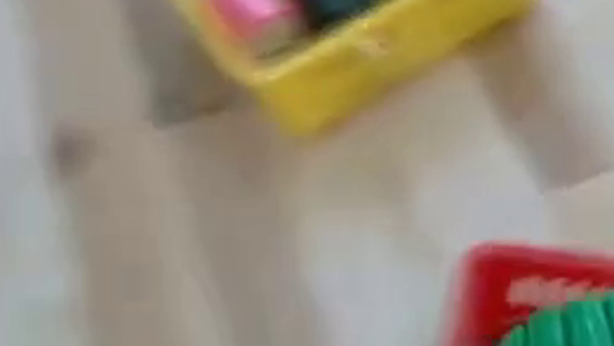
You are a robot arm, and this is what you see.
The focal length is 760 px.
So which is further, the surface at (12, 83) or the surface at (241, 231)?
the surface at (12, 83)

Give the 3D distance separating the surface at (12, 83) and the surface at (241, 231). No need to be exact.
13 centimetres

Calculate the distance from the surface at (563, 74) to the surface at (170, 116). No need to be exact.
16 centimetres

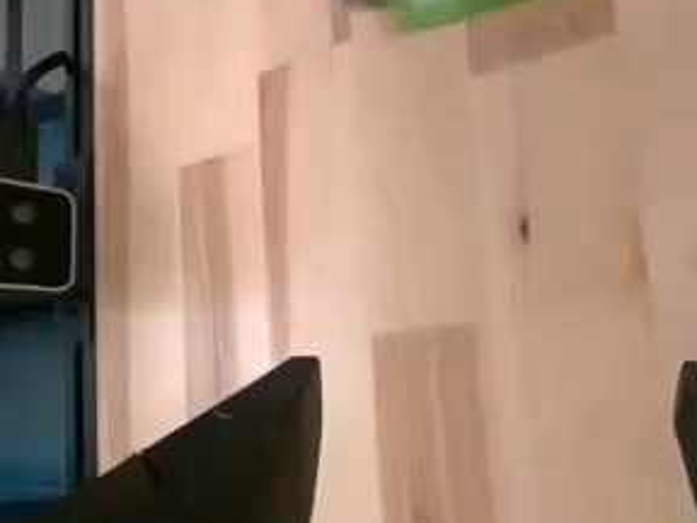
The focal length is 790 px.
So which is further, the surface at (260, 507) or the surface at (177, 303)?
the surface at (177, 303)

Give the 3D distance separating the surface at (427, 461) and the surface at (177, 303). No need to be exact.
12 centimetres

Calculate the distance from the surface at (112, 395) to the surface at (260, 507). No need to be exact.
27 centimetres

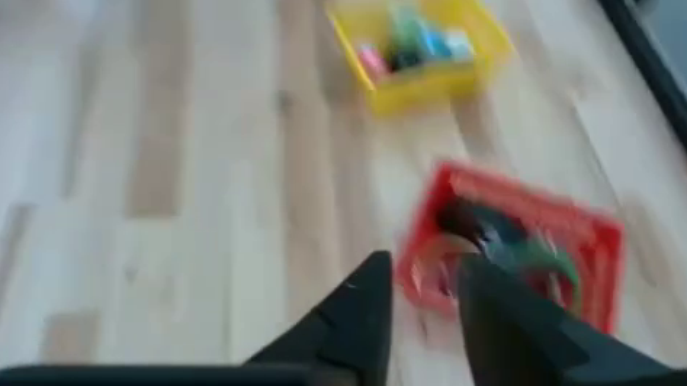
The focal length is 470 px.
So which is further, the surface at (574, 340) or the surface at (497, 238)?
the surface at (497, 238)

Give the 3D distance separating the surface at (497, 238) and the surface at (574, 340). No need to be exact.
30 centimetres

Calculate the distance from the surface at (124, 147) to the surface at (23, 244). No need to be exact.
11 centimetres

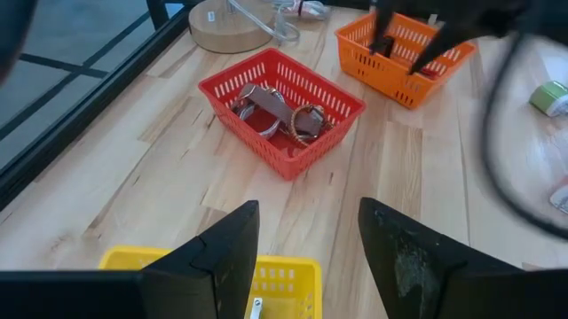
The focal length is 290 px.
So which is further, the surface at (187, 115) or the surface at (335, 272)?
the surface at (187, 115)

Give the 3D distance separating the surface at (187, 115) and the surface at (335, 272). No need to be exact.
26 centimetres

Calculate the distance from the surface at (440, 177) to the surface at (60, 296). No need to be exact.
34 centimetres

